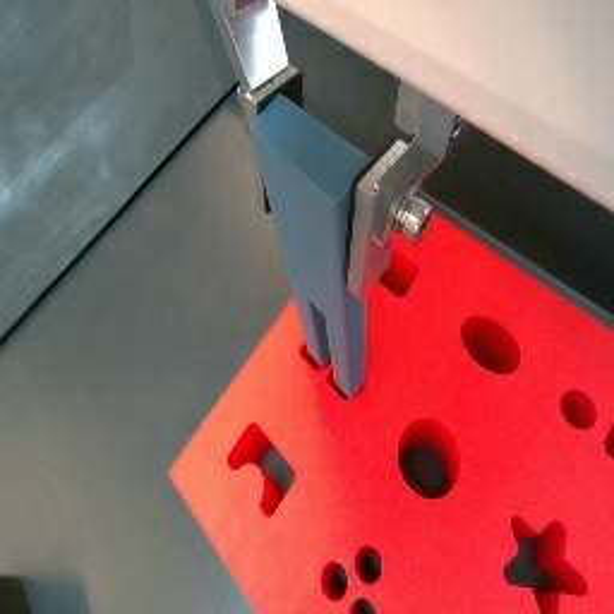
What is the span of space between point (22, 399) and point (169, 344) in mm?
146

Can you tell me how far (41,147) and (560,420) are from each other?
0.484 meters

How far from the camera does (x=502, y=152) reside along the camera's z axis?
0.326 m

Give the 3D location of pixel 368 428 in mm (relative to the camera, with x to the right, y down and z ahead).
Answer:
(42, 56, 231)

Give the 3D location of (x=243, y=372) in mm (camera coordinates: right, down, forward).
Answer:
(-39, 35, 260)

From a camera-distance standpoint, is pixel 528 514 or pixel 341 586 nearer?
pixel 528 514

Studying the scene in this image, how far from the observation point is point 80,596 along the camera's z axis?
0.896ft

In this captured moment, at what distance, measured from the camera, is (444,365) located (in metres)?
0.236

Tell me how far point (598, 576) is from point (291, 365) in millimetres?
183

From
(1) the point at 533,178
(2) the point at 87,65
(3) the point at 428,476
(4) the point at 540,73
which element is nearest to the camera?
(4) the point at 540,73

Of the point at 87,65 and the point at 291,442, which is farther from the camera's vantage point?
the point at 87,65

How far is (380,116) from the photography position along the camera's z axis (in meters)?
0.397

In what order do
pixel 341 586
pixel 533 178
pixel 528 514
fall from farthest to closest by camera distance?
pixel 533 178
pixel 341 586
pixel 528 514

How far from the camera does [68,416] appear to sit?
331mm

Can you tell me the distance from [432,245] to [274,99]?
7.08 inches

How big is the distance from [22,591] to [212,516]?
0.582 feet

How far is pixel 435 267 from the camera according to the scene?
262mm

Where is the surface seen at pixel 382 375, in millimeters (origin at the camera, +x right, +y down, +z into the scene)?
(53, 33, 241)

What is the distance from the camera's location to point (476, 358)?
0.899 feet

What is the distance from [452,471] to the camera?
235 millimetres

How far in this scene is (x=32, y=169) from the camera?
38.2 centimetres

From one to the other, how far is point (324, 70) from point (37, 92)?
31.0cm

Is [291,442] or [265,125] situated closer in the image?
[265,125]
